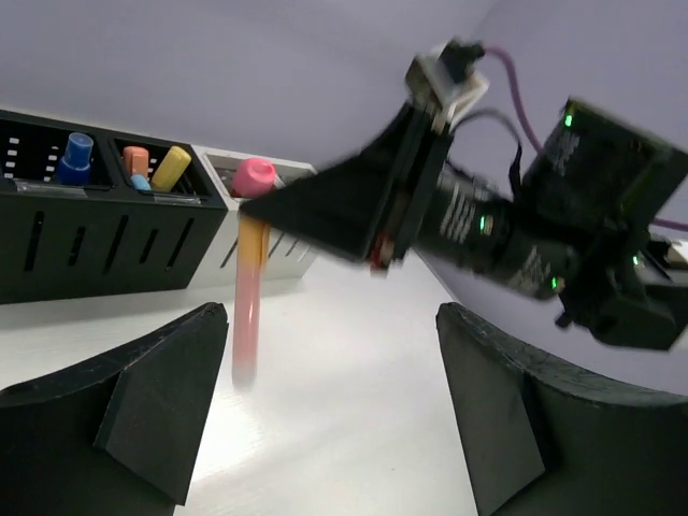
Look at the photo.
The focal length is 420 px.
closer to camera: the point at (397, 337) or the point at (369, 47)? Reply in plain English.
That would be the point at (397, 337).

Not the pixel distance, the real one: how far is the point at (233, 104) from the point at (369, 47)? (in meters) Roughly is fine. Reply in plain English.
0.27 m

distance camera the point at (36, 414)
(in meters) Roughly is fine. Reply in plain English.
I'd say 0.06 m.

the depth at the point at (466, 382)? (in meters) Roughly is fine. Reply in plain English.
Somewhere near 0.12 m.

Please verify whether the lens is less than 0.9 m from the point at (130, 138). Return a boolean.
true

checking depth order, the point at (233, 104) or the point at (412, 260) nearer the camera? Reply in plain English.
That's the point at (233, 104).

